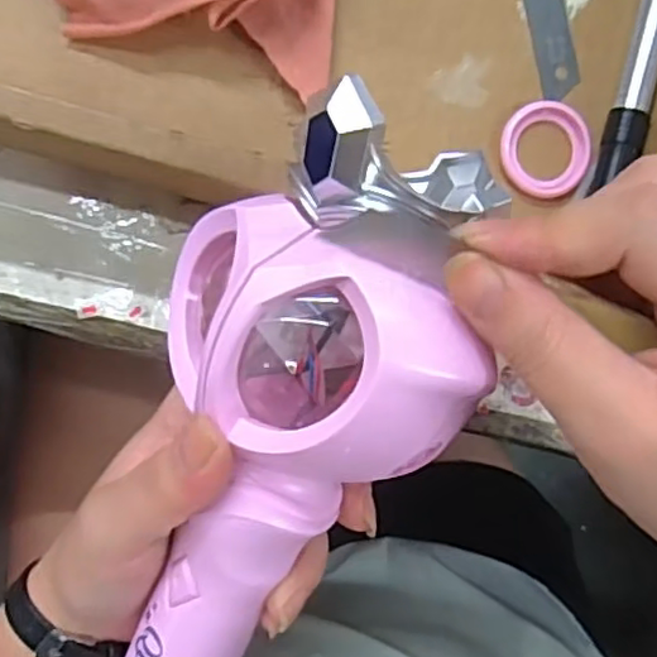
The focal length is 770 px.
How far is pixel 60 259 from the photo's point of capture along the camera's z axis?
0.305 m

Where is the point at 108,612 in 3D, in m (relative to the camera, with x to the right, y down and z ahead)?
(-0.073, 0.095, 0.255)

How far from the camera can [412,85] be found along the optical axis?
31.4cm

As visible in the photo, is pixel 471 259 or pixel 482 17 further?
pixel 482 17

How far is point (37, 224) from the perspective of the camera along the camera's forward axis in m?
0.304

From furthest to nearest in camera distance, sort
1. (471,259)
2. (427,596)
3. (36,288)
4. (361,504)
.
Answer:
(427,596), (36,288), (361,504), (471,259)

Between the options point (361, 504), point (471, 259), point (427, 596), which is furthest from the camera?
point (427, 596)

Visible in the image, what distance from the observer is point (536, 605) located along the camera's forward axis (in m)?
0.417

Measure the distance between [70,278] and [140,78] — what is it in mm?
80

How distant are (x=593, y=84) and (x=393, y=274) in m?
0.174

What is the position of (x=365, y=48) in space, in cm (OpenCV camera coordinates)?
(1.5, -10.8, 31.3)

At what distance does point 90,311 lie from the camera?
1.002 feet

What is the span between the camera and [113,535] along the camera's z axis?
0.230 metres

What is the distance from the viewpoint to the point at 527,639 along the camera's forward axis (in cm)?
38.3

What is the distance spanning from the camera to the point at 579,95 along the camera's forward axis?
32.0 cm

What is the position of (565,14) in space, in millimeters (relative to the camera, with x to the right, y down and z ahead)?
(97, -127, 321)

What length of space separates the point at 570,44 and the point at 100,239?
0.671 feet

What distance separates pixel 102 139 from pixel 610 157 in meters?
0.193

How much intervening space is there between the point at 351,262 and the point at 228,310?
3.5cm

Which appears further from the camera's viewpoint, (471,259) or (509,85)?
(509,85)

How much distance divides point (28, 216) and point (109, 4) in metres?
0.082

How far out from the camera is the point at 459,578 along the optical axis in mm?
400
